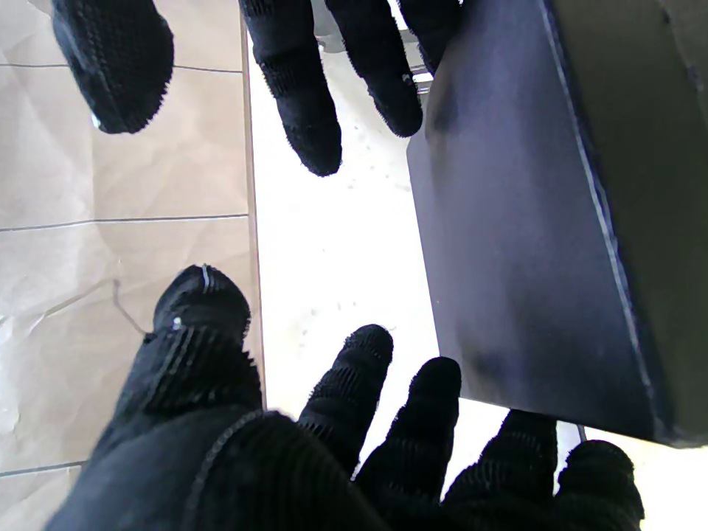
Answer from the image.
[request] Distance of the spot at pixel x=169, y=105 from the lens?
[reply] The spot at pixel x=169, y=105 sits about 51.1 centimeters away.
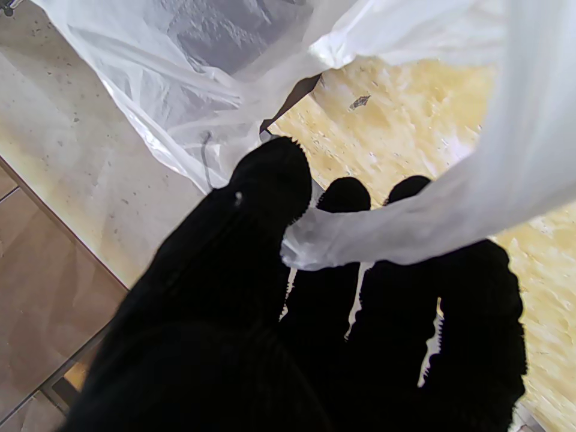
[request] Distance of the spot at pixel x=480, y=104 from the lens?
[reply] The spot at pixel x=480, y=104 sits about 20.2 centimeters away.
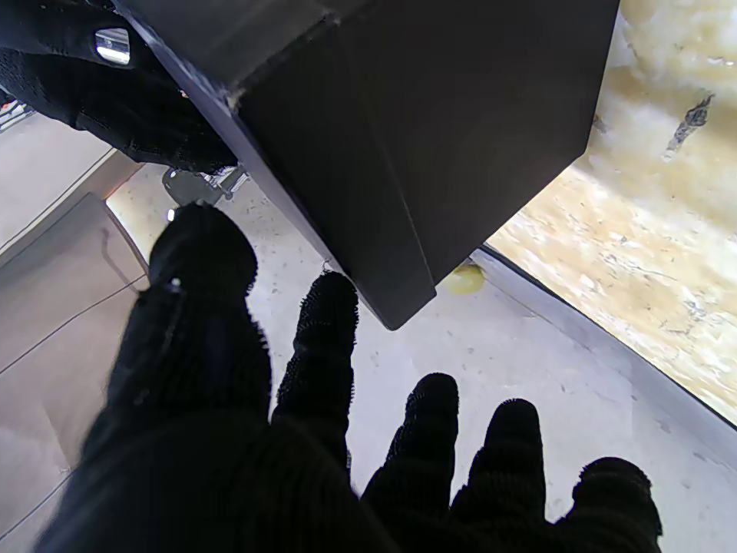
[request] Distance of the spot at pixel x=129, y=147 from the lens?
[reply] The spot at pixel x=129, y=147 sits about 26.2 centimeters away.
